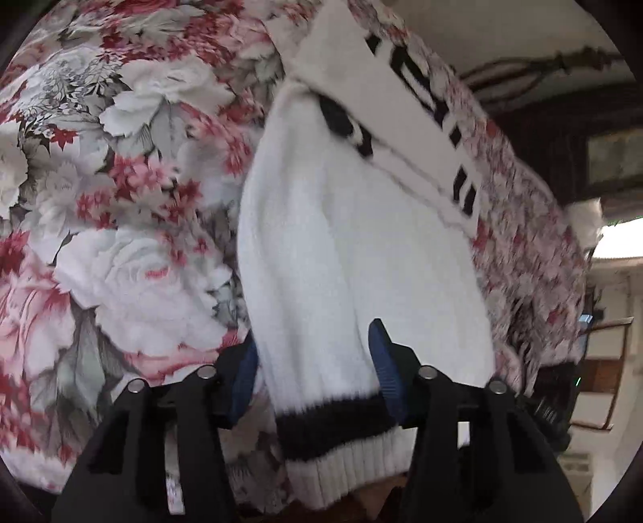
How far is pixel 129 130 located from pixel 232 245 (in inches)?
4.66

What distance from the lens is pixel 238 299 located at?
173mm

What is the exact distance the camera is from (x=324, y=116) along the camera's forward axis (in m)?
0.227

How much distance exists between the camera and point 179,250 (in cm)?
15.4

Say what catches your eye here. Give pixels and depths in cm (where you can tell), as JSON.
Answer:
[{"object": "floral bedspread", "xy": [120, 225], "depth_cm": 12.7}, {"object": "white knit sweater", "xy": [345, 250]}, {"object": "dark headboard", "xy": [562, 132]}]

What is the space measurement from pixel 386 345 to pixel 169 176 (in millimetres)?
158

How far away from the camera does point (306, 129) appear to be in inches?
8.10

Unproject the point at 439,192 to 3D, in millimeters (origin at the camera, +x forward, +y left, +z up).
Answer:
(323, -185, 109)

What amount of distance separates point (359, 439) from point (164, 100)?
245 mm

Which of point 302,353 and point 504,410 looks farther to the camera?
point 302,353

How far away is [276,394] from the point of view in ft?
0.353

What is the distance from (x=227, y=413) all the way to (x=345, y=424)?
75 millimetres

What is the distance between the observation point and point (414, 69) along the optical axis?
0.297m

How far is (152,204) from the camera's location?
133 millimetres

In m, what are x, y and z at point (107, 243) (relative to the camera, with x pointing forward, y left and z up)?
(0.120, 0.138, 0.015)

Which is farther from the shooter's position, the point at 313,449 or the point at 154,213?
the point at 154,213

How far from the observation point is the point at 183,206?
14.7 cm

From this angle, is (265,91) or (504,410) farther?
(265,91)
